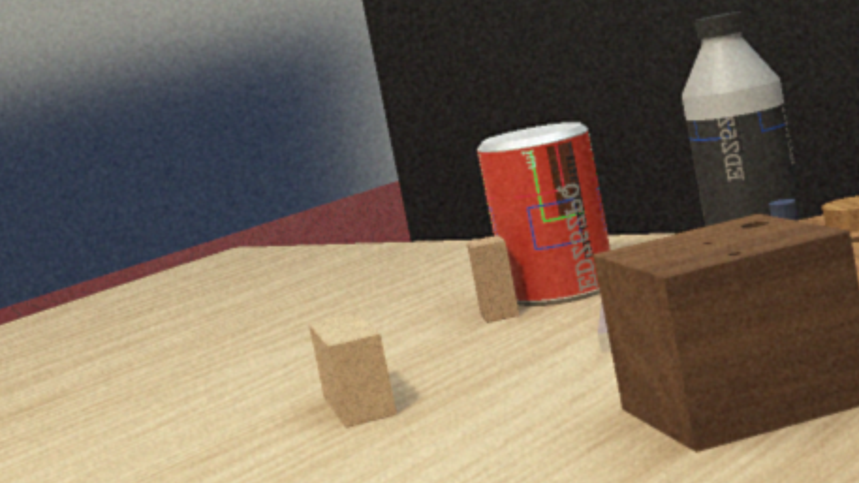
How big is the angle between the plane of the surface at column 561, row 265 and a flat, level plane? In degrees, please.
90 deg
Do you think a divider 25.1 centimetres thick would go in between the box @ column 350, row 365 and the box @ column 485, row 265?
no
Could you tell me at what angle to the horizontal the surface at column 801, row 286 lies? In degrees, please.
90 deg
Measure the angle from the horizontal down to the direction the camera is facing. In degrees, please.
10 deg
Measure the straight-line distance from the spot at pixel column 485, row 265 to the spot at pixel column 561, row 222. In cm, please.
5.6 centimetres
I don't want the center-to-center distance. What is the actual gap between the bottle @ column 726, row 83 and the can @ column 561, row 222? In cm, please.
7.1 centimetres
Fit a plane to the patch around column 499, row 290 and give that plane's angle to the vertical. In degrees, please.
0 deg
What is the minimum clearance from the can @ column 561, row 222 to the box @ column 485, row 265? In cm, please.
0.6 centimetres
